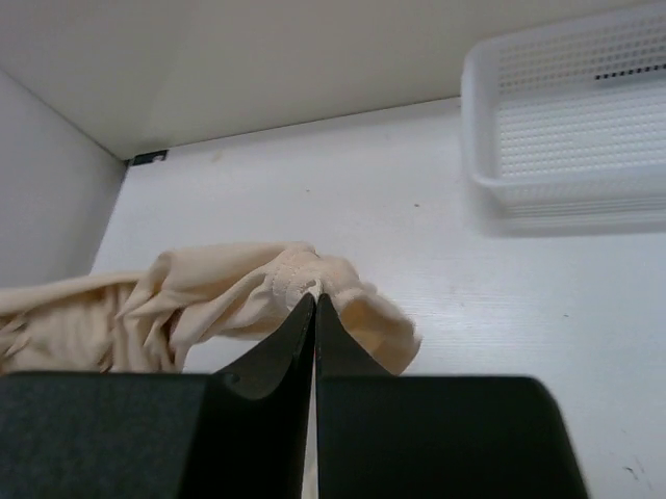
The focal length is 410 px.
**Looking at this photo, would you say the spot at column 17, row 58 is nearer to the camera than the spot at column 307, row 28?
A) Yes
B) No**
B

